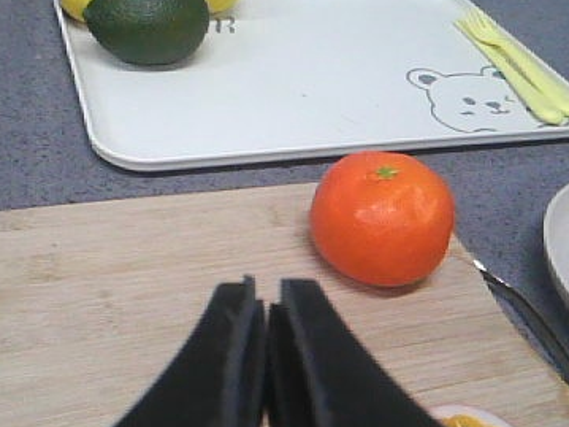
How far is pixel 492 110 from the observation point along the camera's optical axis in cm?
58.0

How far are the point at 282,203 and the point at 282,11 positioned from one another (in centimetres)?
28.3

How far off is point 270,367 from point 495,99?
0.516 m

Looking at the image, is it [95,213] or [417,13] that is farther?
[417,13]

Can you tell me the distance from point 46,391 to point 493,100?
1.334ft

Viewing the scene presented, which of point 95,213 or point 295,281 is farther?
point 95,213

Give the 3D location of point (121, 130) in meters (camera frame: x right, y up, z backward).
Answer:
(-0.102, 0.051, -0.481)

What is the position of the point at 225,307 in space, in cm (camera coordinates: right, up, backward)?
(-0.8, -1.3, -11.2)

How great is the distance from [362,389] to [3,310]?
288 millimetres

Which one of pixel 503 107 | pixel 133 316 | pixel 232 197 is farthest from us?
pixel 503 107

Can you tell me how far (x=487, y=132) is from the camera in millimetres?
540

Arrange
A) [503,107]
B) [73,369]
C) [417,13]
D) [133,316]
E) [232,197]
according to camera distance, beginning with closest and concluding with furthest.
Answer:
1. [73,369]
2. [133,316]
3. [232,197]
4. [503,107]
5. [417,13]

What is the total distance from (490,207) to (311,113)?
0.444 ft

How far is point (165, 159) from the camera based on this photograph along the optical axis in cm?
44.8

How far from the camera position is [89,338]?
13.30 inches

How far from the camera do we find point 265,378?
116mm

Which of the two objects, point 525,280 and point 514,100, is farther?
point 514,100

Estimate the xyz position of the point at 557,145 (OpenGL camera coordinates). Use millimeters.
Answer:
(195, 49, -561)

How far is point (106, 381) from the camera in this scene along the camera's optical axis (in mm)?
323

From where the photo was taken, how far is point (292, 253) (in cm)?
40.1

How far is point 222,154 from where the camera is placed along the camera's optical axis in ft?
1.511

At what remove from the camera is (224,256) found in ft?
1.286
